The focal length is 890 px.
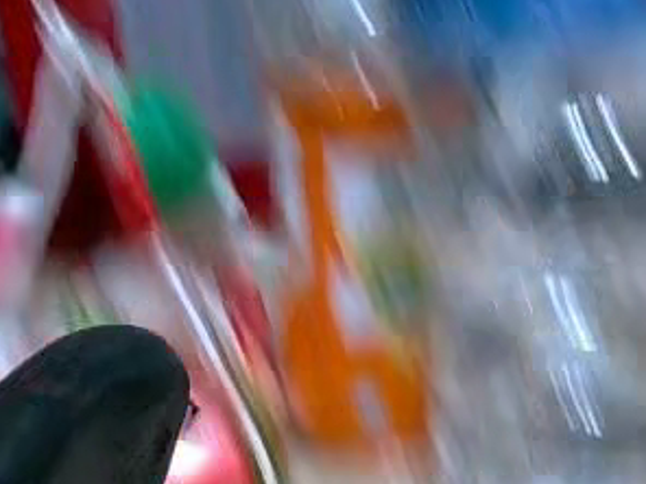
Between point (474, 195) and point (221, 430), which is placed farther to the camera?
point (221, 430)

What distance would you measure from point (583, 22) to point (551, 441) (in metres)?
0.07

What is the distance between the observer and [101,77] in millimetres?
187

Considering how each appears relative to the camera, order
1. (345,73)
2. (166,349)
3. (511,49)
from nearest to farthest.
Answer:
(166,349) < (511,49) < (345,73)

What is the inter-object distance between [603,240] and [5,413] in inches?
3.92

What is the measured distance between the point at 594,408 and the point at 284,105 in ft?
0.31

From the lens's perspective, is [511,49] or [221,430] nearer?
[511,49]

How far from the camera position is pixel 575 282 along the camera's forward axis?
0.14m

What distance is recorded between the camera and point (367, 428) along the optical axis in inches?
8.00

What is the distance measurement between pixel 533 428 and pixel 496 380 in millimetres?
11

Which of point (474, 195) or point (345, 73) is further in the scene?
point (345, 73)

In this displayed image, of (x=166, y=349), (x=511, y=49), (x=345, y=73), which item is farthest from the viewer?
(x=345, y=73)

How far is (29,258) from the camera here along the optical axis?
0.611 feet

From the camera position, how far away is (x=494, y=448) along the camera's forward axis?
156 mm

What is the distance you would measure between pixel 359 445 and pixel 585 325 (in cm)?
7.7

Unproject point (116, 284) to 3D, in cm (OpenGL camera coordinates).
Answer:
(-4.3, -0.9, -19.0)

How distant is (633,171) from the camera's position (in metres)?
0.14

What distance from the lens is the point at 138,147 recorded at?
189mm

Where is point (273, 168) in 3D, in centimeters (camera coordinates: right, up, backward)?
(-1.1, 1.7, -20.8)

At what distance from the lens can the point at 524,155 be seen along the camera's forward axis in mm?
142

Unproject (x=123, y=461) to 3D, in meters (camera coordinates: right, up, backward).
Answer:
(-0.019, -0.021, -0.086)

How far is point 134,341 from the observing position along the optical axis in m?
0.09
